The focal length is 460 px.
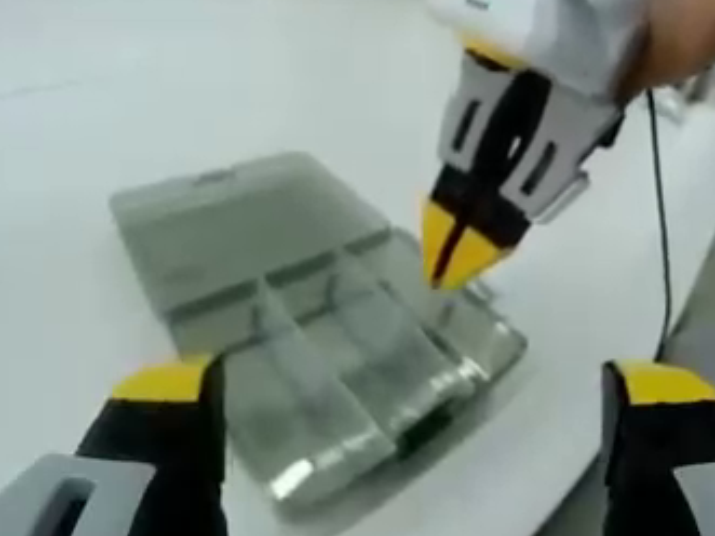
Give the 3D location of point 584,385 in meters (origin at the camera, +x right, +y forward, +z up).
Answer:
(0.155, 0.290, -0.090)

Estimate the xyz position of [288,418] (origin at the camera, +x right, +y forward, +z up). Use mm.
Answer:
(-39, 242, -83)

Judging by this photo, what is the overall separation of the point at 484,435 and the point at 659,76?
21.5cm

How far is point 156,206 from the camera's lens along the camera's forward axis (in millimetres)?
297

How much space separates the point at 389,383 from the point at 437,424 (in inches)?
1.22

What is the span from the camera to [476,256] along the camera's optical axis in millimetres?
216

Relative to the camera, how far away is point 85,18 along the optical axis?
21.55 inches

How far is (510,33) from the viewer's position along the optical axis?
0.120 metres

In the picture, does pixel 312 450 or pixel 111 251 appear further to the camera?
pixel 111 251

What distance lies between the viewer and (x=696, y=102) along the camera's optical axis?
996 mm

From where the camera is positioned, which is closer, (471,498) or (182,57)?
(471,498)

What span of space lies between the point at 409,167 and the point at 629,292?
0.243 meters

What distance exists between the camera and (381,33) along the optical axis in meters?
0.724

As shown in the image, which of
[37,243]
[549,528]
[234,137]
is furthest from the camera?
[234,137]

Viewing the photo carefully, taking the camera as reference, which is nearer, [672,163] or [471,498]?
[471,498]

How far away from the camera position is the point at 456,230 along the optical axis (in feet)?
0.733

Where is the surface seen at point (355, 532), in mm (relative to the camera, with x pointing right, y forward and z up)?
(-5, 205, -135)

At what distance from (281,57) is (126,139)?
0.276m

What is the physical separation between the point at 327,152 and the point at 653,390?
37.9 centimetres

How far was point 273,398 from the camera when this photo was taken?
24.8 cm

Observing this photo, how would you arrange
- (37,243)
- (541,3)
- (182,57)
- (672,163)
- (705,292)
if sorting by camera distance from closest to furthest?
(541,3)
(37,243)
(182,57)
(672,163)
(705,292)

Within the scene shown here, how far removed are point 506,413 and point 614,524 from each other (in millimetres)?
208

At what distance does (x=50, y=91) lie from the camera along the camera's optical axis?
0.397m
